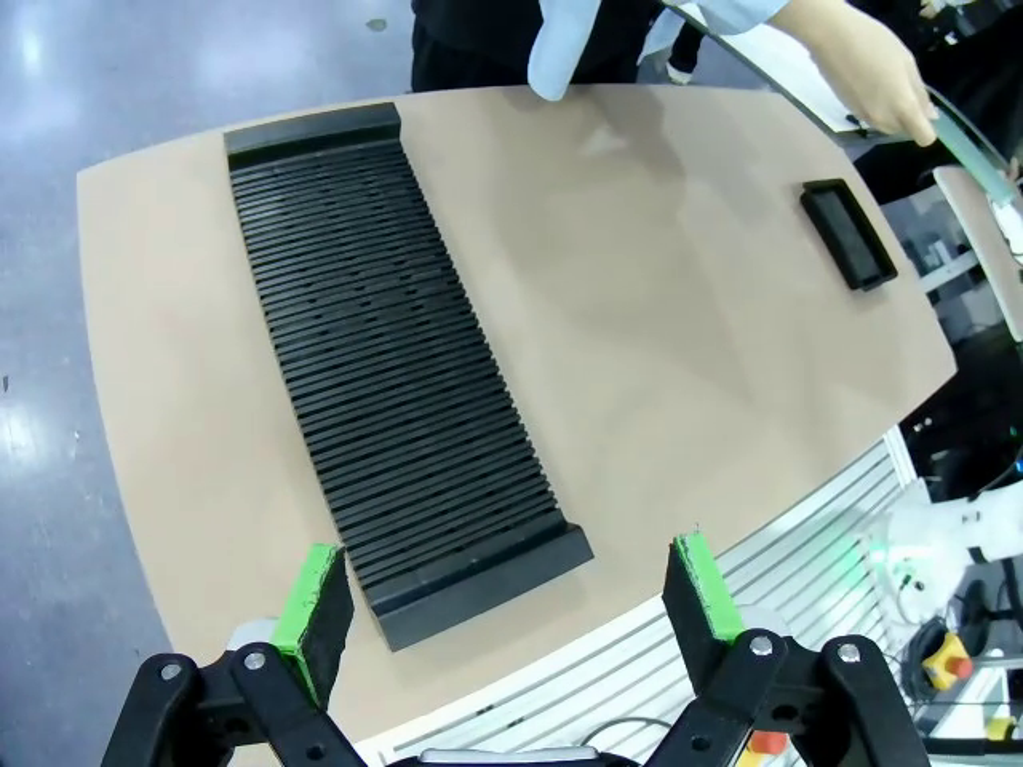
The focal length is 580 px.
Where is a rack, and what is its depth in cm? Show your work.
Position in the image: (400, 369)
Endpoints: (292, 401), (476, 319)
Span in the image = √((476 − 292)² + (401 − 319)²) = 201 px
Physical span ≈ 17.6 cm
Depth = focal length × physical span / span in the image = 580 × 17.6 / 201 = 50.8 cm
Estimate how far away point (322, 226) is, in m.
0.49
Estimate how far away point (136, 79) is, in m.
1.45
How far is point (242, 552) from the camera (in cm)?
40.3
